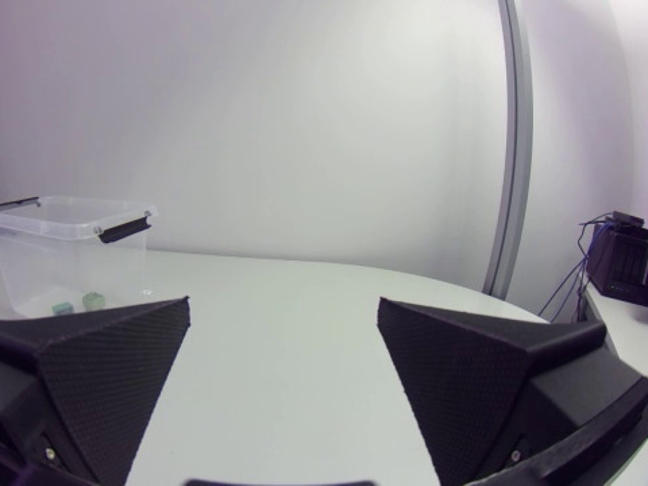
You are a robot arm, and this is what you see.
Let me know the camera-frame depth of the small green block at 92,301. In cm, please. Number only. 32.6
